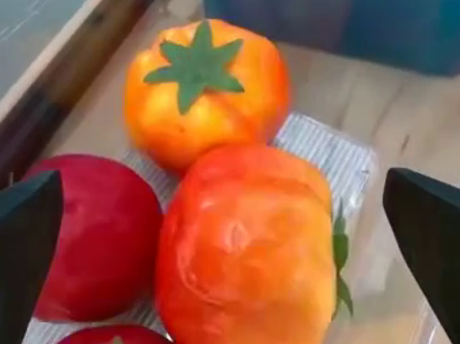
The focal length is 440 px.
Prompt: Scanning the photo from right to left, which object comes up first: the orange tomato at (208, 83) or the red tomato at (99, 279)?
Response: The orange tomato

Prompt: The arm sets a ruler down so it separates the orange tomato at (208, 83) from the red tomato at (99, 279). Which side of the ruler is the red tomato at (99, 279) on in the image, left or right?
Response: Left

